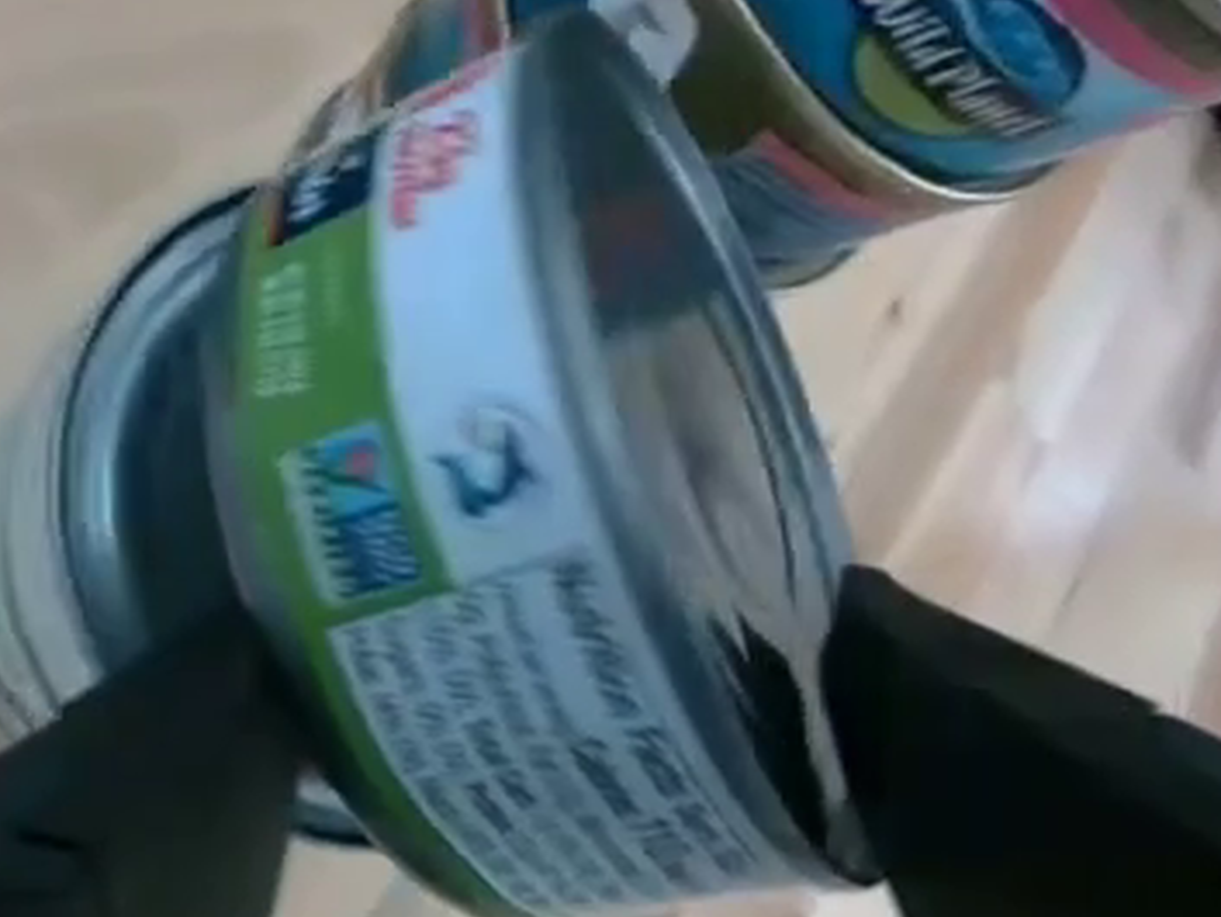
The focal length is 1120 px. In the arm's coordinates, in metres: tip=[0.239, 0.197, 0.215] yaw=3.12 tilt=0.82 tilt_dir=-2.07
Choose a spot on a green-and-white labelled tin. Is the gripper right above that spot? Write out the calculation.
Green-and-white labelled tin: at (520, 600)
Going straight down, the gripper lands at: (562, 633)
Offset right in the image ≈ -0.018 m
Offset up in the image ≈ -0.003 m
Image right, in the arm's axes = (cos(yaw), sin(yaw)) = (cos(3.12), sin(3.12)) = (-1.000, 0.022)
Image up, in the arm's axes = (-sin(yaw), cos(yaw)) = (-0.022, -1.000)
Move = offset right · image right + offset up · image up = -0.018 · (-1.000, 0.022) + (-0.003) · (-0.022, -1.000) = (0.018, 0.003) m
New position = tip + move = (0.239, 0.197) + (0.018, 0.003) = (0.257, 0.200) m
Length of the move = √(0.018² + 0.003²) = 0.018 m
Lined up (within 0.02 m)? 0.018 < 0.02, so yes
